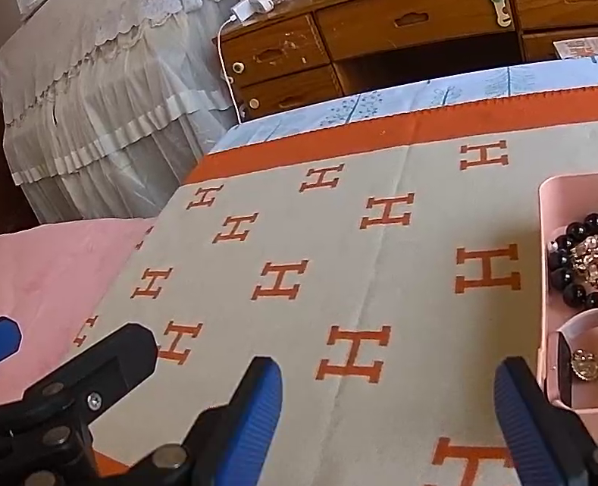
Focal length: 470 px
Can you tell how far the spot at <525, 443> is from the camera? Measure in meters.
0.083m
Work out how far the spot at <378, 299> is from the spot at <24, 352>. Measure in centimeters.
79.9cm
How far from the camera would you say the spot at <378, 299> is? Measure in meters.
0.328m
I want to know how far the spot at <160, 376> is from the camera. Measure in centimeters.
36.8cm
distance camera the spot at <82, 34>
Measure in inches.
59.7in
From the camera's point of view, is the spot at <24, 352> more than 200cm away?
nope
